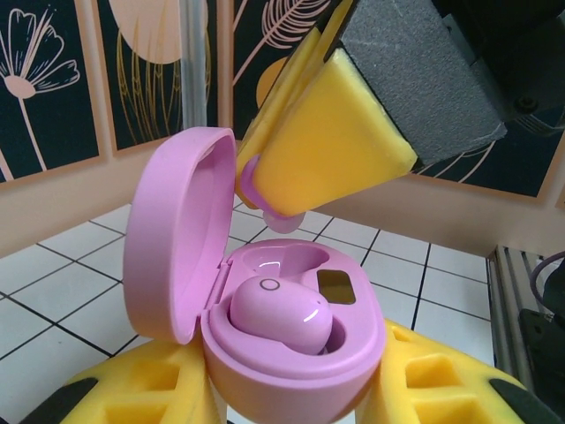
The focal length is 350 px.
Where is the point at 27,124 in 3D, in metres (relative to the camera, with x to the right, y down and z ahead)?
(-0.398, -0.140, 0.543)

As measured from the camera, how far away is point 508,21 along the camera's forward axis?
0.10 m

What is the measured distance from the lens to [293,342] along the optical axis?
0.07 meters

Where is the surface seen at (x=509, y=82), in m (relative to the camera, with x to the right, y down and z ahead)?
(0.068, -0.039, 0.103)

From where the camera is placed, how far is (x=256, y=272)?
0.331 ft

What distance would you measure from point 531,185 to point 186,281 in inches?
28.97

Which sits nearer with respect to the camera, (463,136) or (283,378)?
(283,378)

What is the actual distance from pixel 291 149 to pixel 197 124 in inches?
33.36

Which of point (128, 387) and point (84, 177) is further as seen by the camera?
point (84, 177)

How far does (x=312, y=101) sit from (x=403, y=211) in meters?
0.72

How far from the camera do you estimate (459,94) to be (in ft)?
0.29

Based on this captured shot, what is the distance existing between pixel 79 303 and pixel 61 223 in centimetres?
23.4

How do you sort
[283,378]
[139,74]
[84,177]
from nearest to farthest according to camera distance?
1. [283,378]
2. [84,177]
3. [139,74]

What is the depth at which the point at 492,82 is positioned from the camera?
101 millimetres

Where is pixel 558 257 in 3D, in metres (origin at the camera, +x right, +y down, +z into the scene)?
(0.333, 0.052, 0.415)

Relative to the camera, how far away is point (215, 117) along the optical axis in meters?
0.87

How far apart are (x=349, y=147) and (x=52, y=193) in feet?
2.19

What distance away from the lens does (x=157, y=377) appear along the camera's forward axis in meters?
0.07

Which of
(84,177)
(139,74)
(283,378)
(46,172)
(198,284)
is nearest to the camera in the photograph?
(283,378)

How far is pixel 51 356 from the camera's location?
38.7 centimetres

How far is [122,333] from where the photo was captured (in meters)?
0.42

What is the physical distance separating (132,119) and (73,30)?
19.0 centimetres

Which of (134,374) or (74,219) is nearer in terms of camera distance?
(134,374)
